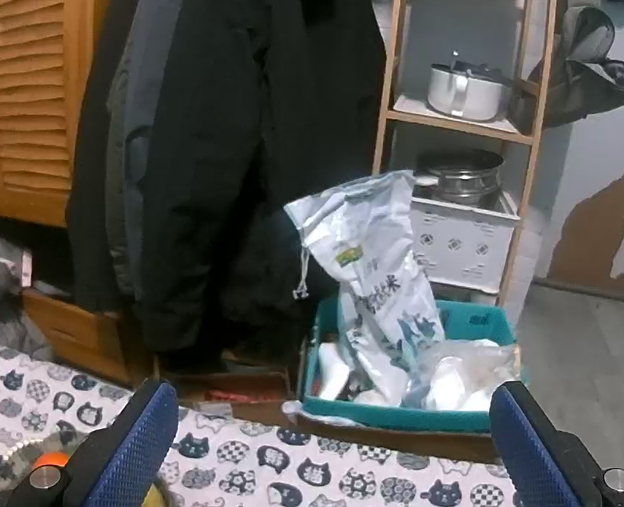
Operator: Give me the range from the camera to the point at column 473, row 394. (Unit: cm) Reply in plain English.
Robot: It's 63.7cm away.
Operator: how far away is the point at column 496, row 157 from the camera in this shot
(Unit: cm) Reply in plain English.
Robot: 91.4cm or so.
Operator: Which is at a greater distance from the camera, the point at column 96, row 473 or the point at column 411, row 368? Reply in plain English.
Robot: The point at column 411, row 368 lies farther out.
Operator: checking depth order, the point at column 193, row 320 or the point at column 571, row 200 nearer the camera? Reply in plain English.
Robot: The point at column 193, row 320.
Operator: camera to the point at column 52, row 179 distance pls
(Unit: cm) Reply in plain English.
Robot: Estimated at 81.8cm.
